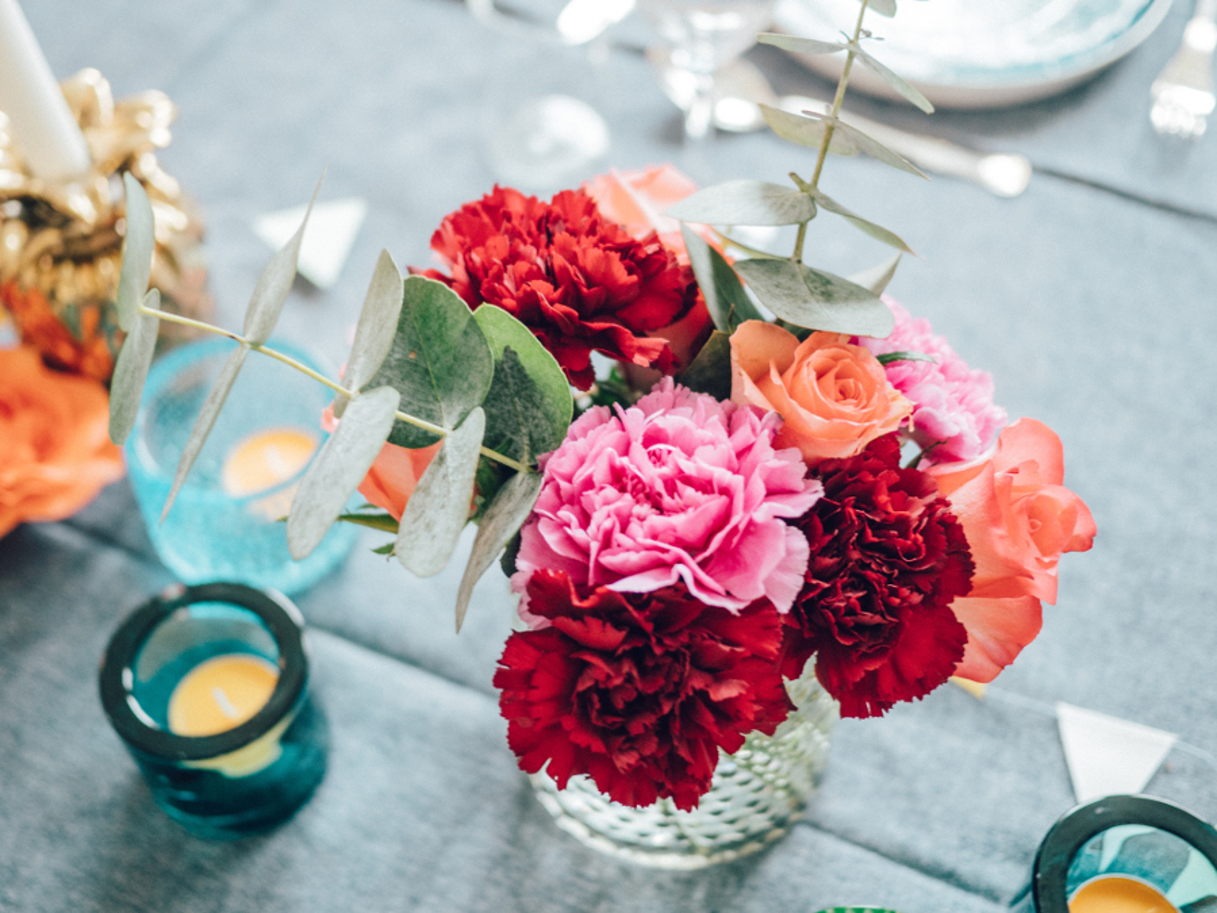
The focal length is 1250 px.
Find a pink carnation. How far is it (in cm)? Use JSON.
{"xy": [673, 502], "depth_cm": 27.1}
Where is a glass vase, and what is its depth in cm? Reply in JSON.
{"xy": [728, 801], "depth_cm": 36.1}
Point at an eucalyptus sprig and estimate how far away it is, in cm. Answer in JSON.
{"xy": [380, 402], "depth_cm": 27.1}
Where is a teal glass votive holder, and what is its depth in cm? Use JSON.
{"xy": [218, 707], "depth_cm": 40.4}
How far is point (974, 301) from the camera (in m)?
0.518
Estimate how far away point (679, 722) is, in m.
0.269
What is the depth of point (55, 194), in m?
0.440
